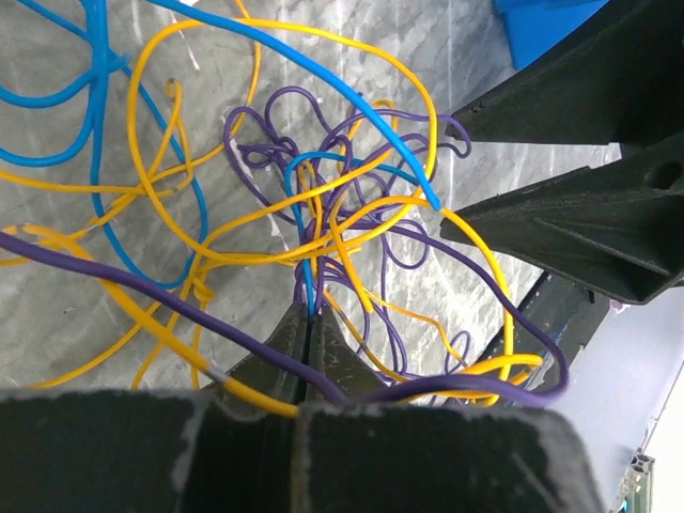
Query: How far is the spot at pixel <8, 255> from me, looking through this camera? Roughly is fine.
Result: 12 cm from the camera.
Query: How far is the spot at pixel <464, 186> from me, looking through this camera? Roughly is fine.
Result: 27 cm from the camera.
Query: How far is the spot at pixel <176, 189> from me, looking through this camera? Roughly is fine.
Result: 15 cm from the camera.
